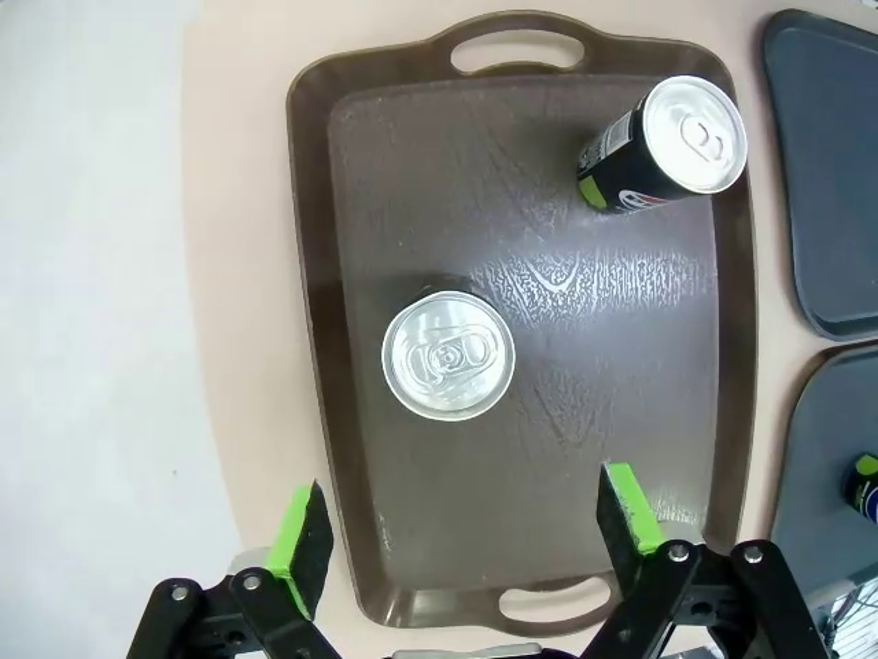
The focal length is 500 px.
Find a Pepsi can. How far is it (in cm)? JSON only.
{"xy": [666, 146], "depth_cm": 17.7}
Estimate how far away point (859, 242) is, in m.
0.292
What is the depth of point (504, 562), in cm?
33.8
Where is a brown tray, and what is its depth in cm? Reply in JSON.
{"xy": [550, 342], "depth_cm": 31.1}
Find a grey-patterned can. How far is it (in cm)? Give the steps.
Position in the image: (449, 353)
Opposite edges: (382, 356), (515, 356)
Span in the image = 515 - 382 = 133 px
True span ≈ 5.2 cm
Depth = focal length * true span / span in the image = 500 * 5.2 / 133 = 19.5 cm
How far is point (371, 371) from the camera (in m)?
0.317
